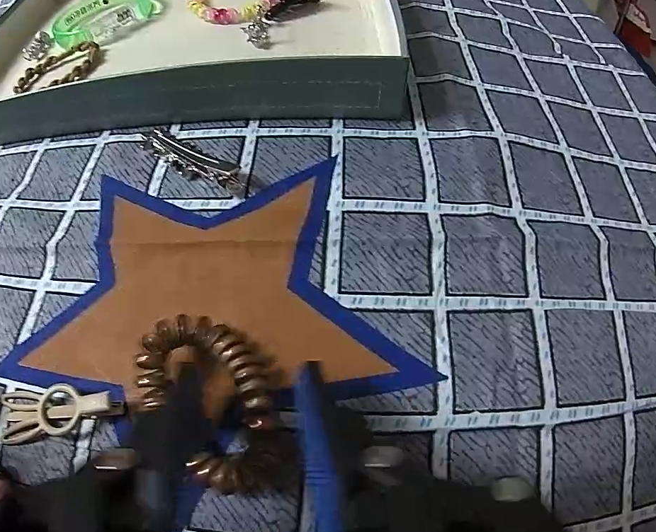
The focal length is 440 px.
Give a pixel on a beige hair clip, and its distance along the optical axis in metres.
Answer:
(52, 411), 0.125 metres

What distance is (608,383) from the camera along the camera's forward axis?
0.441 ft

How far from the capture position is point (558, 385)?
135 mm

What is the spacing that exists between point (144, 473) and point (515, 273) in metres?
0.142

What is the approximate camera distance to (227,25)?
0.784ft

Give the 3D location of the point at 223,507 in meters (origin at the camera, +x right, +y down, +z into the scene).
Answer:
(-0.029, 0.074, 0.116)

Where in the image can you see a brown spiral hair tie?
[215,351]

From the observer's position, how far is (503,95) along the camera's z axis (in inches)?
8.30

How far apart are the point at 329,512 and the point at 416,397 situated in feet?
0.231

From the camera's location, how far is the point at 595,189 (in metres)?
0.182

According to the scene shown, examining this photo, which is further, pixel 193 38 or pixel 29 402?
pixel 193 38

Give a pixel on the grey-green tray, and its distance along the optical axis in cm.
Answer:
(187,103), 18.6 cm

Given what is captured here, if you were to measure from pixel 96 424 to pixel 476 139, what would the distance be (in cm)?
19.8

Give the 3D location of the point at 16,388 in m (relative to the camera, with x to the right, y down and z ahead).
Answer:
(-0.117, 0.048, 0.131)

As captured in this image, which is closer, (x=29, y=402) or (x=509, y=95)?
(x=29, y=402)

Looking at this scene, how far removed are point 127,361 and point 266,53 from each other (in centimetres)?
18.0

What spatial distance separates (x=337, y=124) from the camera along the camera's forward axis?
0.644ft

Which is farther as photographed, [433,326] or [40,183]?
[40,183]

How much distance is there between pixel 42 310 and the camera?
0.484 feet

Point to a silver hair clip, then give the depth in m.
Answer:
(194, 160), 0.178 m

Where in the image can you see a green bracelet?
(109, 18)

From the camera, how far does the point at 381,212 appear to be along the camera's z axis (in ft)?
0.559
